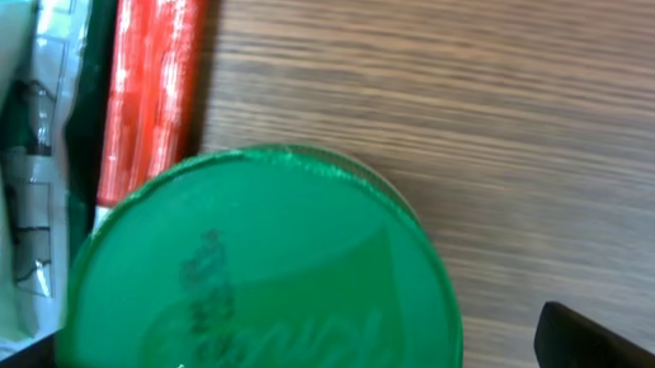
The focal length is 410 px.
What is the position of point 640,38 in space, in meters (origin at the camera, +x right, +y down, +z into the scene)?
(0.108, -0.050, 0.136)

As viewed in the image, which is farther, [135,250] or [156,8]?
[156,8]

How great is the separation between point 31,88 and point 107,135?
2.6 centimetres

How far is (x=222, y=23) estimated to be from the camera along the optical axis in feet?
0.479

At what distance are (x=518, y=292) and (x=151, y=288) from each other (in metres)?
0.128

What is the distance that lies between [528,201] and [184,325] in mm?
123

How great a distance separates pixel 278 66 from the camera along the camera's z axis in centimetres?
14.6

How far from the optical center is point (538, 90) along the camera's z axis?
0.140 m

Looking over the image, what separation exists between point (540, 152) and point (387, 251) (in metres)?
0.103

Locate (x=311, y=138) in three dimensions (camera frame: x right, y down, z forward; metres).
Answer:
(-0.006, -0.016, 0.147)

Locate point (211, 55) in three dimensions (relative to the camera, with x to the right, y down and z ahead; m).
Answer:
(-0.042, -0.046, 0.147)

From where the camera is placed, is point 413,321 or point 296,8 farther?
point 296,8

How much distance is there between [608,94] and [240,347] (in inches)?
5.71

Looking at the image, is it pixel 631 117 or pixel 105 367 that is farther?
pixel 631 117

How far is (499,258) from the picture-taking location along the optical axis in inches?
5.75

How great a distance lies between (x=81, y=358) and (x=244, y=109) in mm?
98

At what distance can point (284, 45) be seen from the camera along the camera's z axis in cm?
14.5

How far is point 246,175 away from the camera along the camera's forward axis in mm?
65

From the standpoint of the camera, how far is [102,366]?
67 millimetres

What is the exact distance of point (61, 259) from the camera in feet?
0.461

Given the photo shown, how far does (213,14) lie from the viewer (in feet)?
0.479
